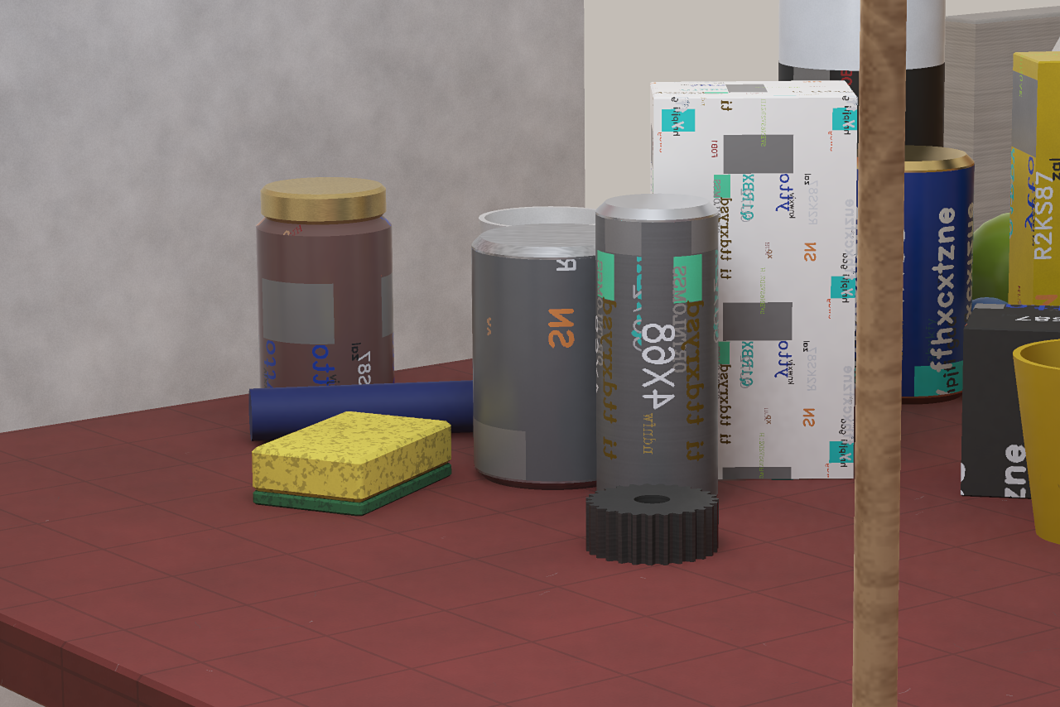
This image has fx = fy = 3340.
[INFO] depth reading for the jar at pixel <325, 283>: 1.63 m
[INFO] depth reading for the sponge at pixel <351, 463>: 1.44 m
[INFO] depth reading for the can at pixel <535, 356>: 1.48 m
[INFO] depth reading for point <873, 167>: 0.93 m
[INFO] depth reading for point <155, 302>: 2.00 m
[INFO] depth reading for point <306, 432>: 1.49 m
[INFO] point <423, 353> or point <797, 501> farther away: Point <423, 353>
